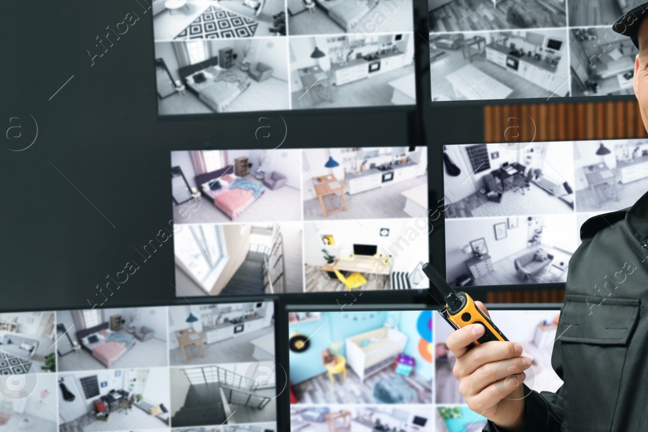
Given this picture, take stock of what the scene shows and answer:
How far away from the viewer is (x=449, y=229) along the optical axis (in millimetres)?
2004

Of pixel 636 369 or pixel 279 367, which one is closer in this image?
pixel 636 369

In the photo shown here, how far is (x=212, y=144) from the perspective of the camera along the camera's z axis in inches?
84.2

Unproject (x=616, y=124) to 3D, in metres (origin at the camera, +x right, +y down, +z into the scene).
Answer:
(0.79, -0.25, 2.04)

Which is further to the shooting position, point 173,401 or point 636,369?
point 173,401

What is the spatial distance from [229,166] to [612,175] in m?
1.00

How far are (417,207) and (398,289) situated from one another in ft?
0.72

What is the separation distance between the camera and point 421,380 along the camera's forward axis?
1.91 metres

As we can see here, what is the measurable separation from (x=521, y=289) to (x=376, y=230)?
413mm

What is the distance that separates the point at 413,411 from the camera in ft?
6.23

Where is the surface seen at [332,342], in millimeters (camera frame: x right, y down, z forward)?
(21, 320, 1946)

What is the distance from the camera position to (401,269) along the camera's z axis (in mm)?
2007

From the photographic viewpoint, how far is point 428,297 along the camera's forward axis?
6.76 ft

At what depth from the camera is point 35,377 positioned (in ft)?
6.38

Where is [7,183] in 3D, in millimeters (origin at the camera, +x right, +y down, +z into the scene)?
(-844, -85, 2166)

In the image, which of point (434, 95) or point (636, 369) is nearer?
point (636, 369)

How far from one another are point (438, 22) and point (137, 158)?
2.90 feet

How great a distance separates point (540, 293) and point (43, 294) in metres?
1.34

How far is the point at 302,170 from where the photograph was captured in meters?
2.04

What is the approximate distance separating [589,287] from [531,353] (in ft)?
2.25

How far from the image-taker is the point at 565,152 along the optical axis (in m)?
1.98
